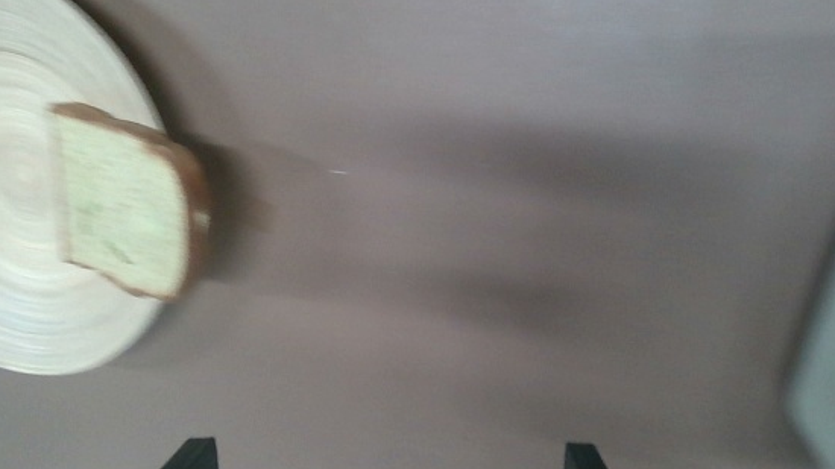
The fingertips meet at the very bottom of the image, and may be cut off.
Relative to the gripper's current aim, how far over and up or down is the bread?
left by 17.4 cm and up by 7.1 cm
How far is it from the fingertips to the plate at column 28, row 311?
42.9 cm
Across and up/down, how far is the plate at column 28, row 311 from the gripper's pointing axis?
left by 30.8 cm and down by 3.0 cm
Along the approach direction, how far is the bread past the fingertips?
20.9 cm
